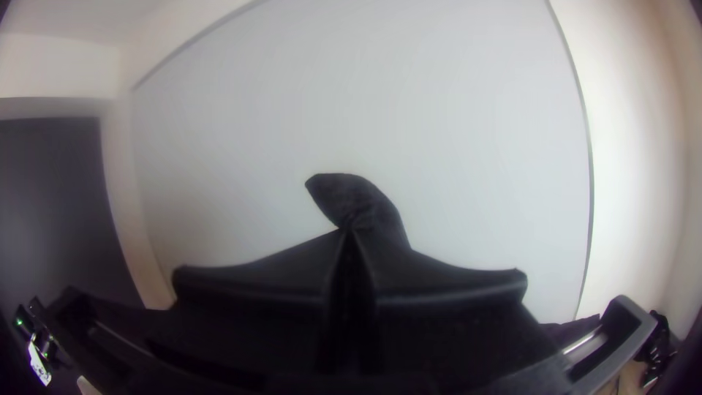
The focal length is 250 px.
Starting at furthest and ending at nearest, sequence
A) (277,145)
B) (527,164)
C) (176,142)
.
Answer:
(176,142) → (277,145) → (527,164)

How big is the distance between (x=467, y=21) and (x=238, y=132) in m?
0.781

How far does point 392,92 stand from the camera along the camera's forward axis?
2.105ft

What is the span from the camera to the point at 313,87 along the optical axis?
687 mm

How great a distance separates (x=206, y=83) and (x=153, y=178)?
54.2 centimetres

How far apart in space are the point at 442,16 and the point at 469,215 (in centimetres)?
56.4

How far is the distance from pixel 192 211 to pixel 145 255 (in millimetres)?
646

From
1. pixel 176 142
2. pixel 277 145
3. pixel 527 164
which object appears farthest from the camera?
pixel 176 142

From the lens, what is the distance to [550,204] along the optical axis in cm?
56.5

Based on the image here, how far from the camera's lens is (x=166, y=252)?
93.1cm

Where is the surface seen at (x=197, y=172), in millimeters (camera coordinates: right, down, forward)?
(-578, 17, 817)

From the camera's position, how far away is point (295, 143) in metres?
0.715

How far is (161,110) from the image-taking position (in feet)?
2.773

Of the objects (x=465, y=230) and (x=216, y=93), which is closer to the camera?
(x=465, y=230)

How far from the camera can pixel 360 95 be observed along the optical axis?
0.661 m

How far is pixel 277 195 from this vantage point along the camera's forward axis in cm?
74.4

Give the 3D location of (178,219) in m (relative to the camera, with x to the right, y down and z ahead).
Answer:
(-0.746, 0.220, 0.876)

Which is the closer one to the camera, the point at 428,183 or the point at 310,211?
the point at 428,183

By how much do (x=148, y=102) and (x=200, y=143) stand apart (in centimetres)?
46.2

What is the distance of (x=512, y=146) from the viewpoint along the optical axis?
0.582m

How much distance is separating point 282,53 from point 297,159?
0.334 meters

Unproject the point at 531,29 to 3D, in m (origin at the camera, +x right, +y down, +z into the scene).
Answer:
(0.541, -0.415, 0.521)

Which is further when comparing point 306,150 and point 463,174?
point 306,150
